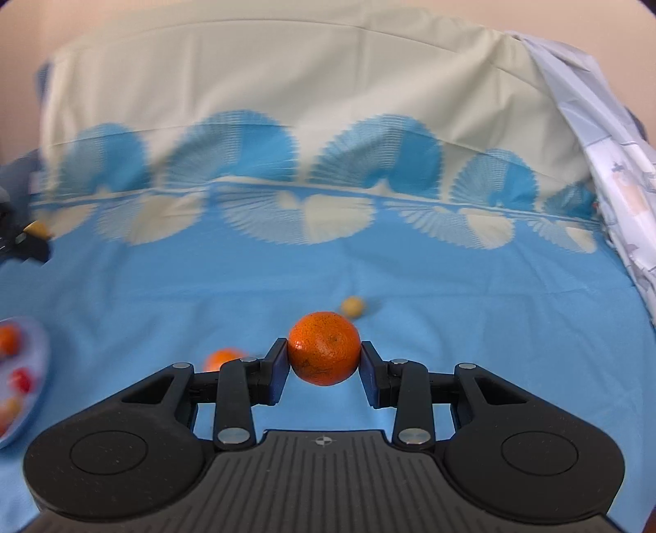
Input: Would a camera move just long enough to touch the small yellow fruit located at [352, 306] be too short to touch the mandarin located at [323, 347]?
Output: no
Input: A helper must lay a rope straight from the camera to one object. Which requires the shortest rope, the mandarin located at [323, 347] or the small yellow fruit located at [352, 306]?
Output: the mandarin
